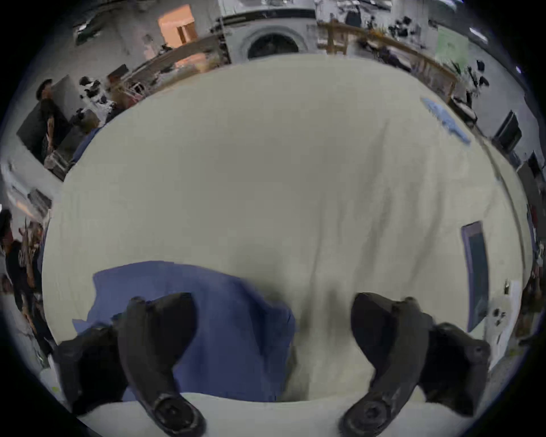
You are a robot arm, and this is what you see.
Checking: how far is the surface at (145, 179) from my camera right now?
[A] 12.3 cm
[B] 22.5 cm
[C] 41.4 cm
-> B
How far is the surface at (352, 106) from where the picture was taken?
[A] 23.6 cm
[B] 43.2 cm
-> A
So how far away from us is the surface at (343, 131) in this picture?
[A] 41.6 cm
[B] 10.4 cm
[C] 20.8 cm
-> C
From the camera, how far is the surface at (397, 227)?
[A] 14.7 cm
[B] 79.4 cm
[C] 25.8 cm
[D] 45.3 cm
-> A
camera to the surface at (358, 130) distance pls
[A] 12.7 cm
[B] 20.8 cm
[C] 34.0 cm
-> B
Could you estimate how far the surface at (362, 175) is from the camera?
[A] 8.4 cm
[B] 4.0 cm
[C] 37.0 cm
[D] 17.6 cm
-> D
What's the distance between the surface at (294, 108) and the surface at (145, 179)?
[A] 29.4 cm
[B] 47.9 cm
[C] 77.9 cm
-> A
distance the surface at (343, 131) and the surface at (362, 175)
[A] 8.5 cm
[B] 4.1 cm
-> A
